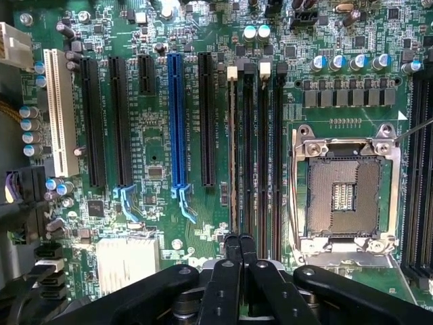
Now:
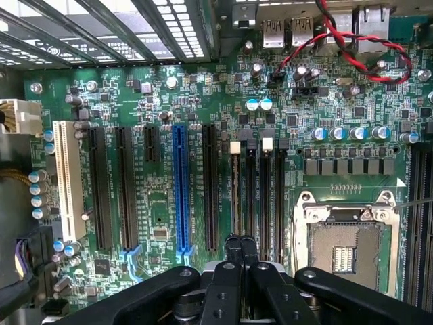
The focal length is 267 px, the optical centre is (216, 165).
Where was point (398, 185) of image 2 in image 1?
[399, 118]
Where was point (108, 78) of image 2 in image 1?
[101, 8]
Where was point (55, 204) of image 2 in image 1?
[47, 143]
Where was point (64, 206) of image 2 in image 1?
[56, 140]
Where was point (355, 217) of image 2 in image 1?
[355, 152]
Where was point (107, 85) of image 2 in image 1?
[101, 16]
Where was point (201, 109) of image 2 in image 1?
[197, 40]
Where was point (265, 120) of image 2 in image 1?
[263, 51]
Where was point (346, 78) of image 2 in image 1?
[346, 5]
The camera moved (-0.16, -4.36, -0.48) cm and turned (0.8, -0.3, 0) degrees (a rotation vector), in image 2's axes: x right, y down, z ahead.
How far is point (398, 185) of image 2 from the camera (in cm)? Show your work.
Match in image 1: (399, 118)
Lens distortion: small
With the camera's turn undone = (399, 118) rotated by (-0.8, 0.3, 0) degrees = (401, 122)
Parallax in y = 122 − 185 = -63 px
Pixels from centre = 122 − 165 = -43 px
Depth = (focal length × move down − pixels from centre × move ahead) / parallax = (267 × (-4.36) − (-43) × (-0.48)) / (-63) = (-1164.12 − 20.64) / (-63) = -1184.76 / (-63) = 18.8 cm
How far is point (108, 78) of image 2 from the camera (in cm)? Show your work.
Match in image 1: (101, 8)
Lens distortion: small
With the camera's turn undone = (101, 8) rotated by (-0.8, 0.3, 0) degrees = (104, 13)
Parallax in y = 13 − 78 = -65 px
Pixels from centre = 13 − 165 = -152 px
Depth = (focal length × move down − pixels from centre × move ahead) / parallax = (267 × (-4.36) − (-152) × (-0.48)) / (-65) = (-1164.12 − 72.96) / (-65) = -1237.08 / (-65) = 19.0 cm
